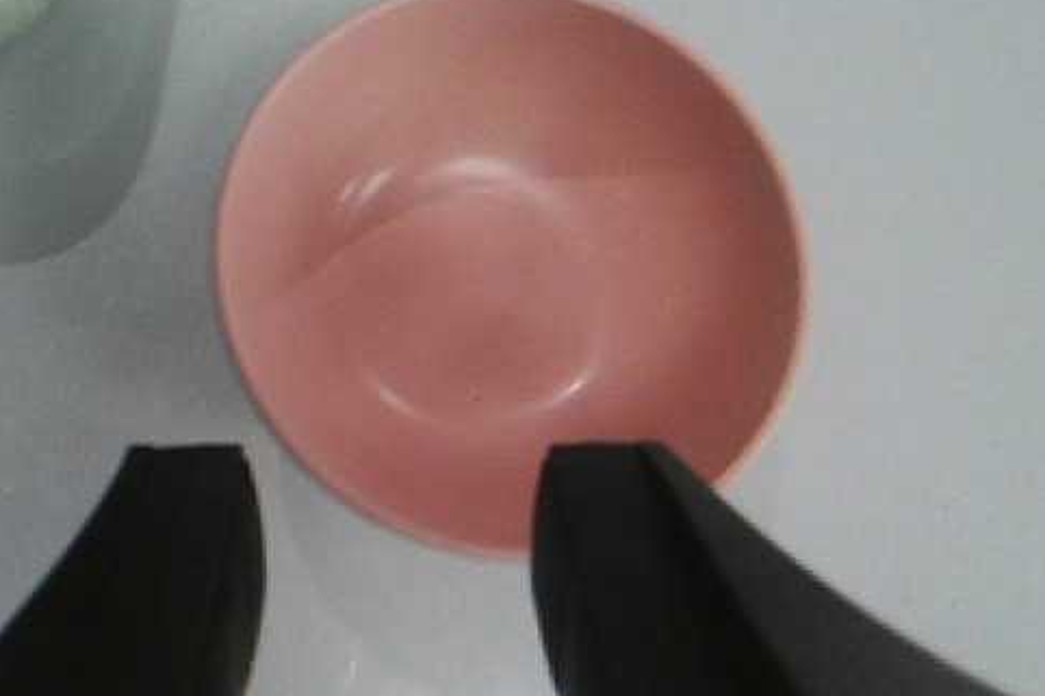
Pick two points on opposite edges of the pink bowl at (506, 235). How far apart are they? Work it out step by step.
True span ≈ 13.0 cm
Edges: (236, 358), (770, 157)
Span in the image = √((770 - 236)² + (358 - 157)²) = 571 px
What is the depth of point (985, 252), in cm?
31.3
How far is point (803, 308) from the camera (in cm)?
23.4
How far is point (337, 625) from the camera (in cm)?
27.9
